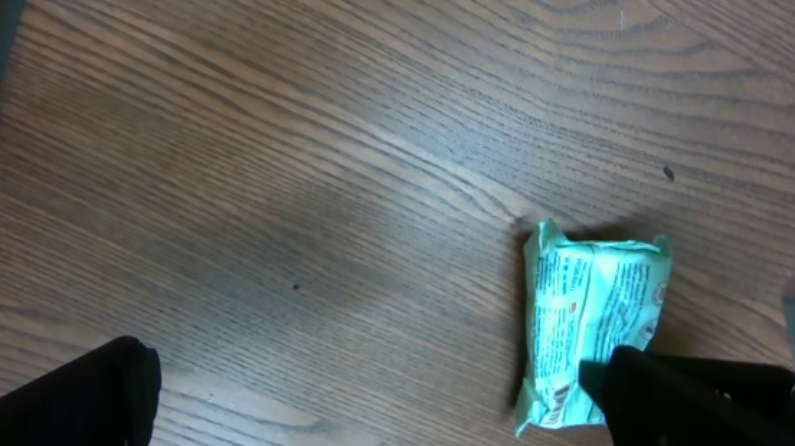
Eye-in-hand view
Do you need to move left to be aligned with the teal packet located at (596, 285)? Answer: No.
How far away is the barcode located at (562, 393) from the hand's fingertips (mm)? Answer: Measured from the fingertips, the barcode located at (562, 393) is 197 millimeters away.
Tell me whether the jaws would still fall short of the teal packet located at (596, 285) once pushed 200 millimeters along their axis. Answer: No.
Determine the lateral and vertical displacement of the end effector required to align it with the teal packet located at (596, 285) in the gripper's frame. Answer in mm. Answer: The in-plane displacement from the gripper axis to the teal packet located at (596, 285) amounts to 114 millimeters right and 71 millimeters down.
